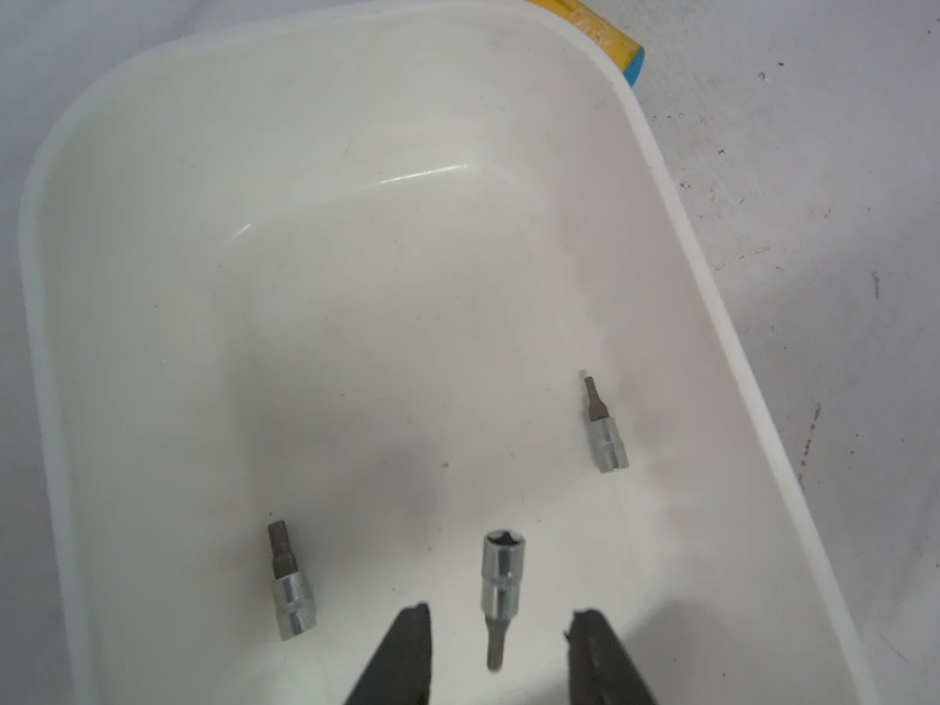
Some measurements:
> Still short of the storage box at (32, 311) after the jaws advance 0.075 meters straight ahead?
no
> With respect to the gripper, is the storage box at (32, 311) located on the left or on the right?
left
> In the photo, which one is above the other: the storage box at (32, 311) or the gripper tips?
the storage box at (32, 311)
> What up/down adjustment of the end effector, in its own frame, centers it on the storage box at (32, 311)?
up by 0.047 meters
